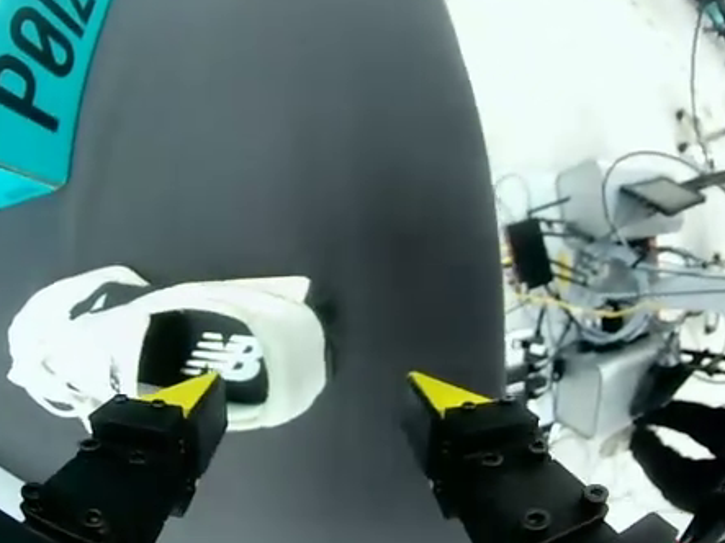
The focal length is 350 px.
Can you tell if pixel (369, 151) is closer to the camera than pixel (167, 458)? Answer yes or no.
No.
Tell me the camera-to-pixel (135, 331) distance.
About 151 mm.
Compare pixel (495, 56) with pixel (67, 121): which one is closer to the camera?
Pixel (67, 121) is closer.
